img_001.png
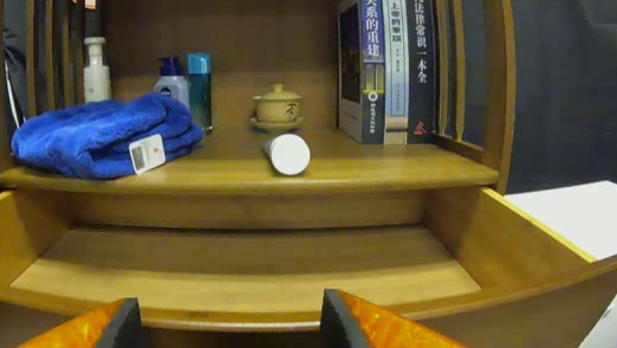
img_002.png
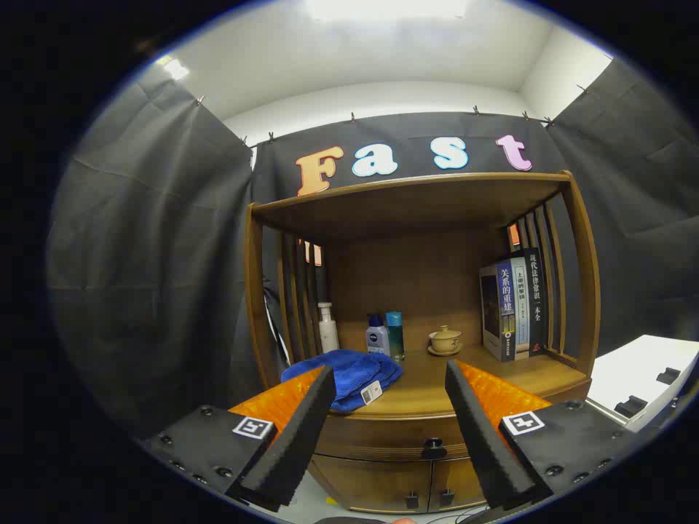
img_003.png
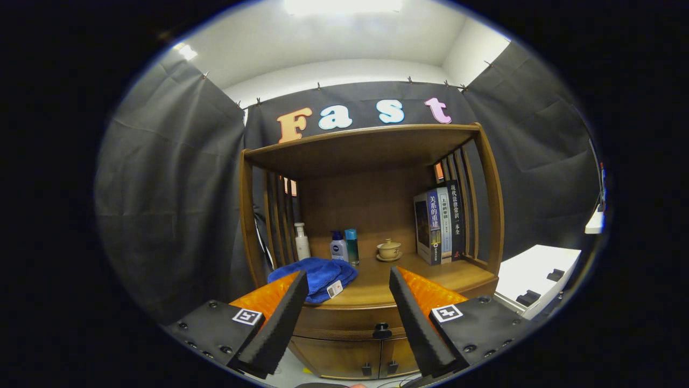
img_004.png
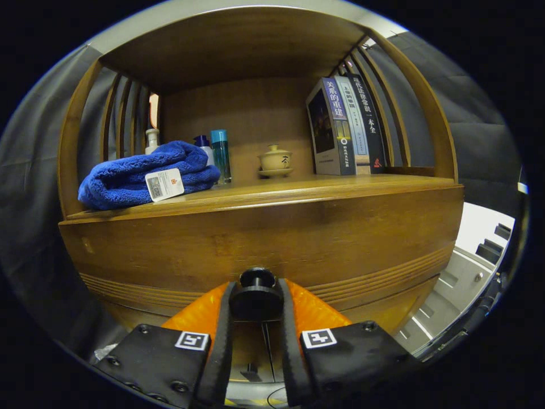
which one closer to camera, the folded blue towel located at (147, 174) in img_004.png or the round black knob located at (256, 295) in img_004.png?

The round black knob, it seems.

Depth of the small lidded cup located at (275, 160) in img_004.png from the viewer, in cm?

That's 43.7 cm.

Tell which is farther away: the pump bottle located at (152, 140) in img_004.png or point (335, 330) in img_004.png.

The pump bottle located at (152, 140) in img_004.png, by depth.

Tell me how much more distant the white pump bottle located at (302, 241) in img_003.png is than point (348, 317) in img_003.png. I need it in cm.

by 28.8 cm

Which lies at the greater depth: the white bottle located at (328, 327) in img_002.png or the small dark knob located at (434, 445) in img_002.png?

I think the white bottle.

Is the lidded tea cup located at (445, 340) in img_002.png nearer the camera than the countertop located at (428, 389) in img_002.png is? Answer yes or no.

No

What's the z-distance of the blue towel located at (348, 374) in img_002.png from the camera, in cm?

36.6 cm or so.

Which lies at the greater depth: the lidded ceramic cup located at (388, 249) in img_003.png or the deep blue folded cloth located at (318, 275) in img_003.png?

The farther one is the lidded ceramic cup.

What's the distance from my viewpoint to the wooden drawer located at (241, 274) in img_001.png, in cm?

About 38.9 cm from the camera.

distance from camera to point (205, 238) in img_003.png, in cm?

Approximately 69.9 cm.

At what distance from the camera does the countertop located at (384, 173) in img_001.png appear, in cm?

I'd estimate 37.7 cm.

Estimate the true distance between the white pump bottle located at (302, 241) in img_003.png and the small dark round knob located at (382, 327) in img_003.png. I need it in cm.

42.4 cm or so.

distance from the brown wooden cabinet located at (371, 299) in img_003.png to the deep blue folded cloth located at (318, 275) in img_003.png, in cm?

13.9 cm or so.

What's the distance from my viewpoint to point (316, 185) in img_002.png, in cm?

Looks like 116.5 cm.

